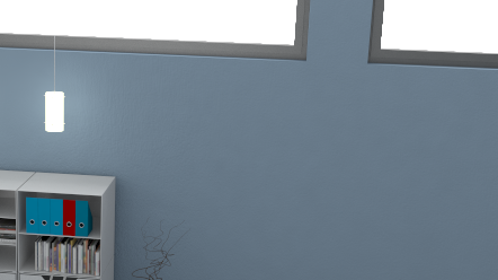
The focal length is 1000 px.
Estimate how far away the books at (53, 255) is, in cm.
678.4
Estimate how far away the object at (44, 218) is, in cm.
670.5
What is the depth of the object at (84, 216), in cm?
667.4
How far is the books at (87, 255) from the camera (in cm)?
676.0
